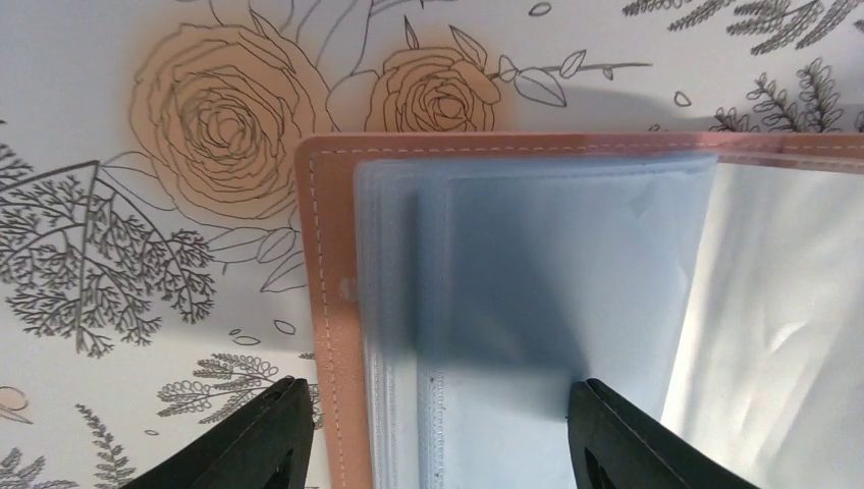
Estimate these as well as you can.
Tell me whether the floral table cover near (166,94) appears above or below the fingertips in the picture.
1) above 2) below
1) above
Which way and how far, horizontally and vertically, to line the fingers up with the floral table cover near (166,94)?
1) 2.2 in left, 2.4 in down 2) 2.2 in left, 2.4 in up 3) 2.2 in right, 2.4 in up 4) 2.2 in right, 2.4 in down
2) 2.2 in left, 2.4 in up
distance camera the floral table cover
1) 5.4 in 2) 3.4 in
2) 3.4 in
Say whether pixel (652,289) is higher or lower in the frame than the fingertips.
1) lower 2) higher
2) higher
